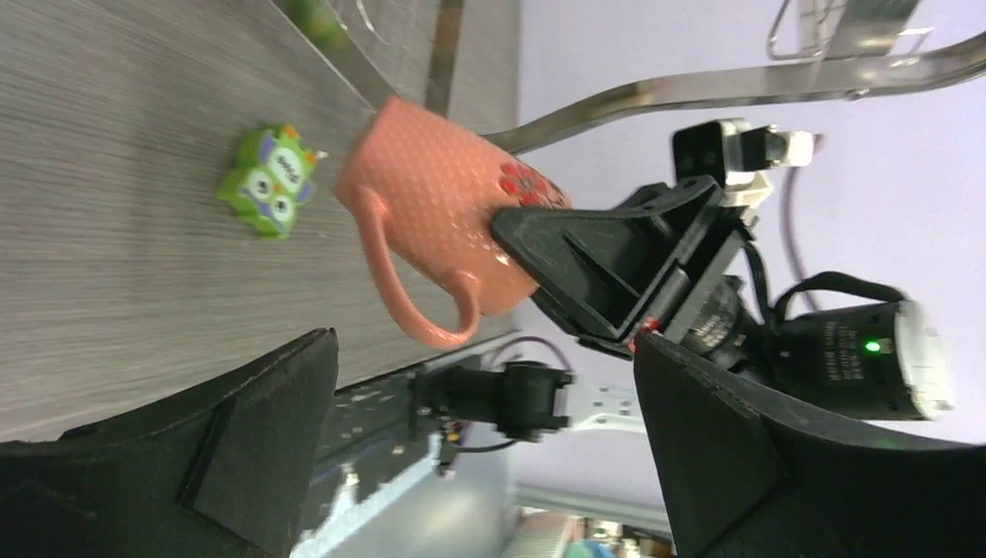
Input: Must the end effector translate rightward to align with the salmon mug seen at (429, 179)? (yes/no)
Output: No.
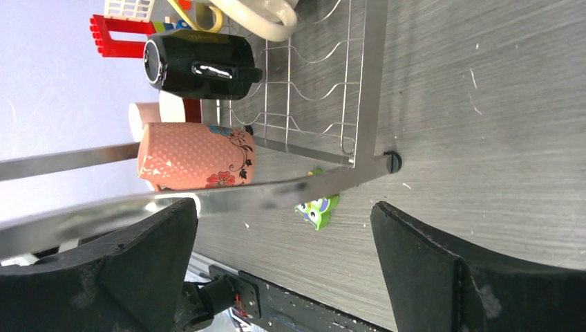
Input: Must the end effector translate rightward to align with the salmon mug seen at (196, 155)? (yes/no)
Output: No.
